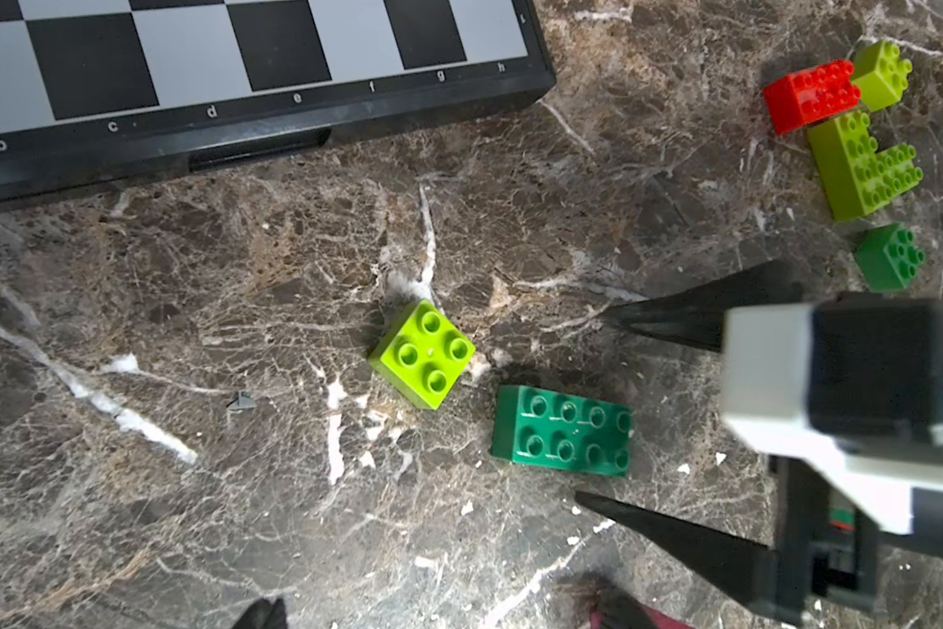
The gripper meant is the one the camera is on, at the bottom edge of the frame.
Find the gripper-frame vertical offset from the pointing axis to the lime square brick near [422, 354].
down: 3 cm
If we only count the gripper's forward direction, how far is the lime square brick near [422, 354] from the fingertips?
about 13 cm
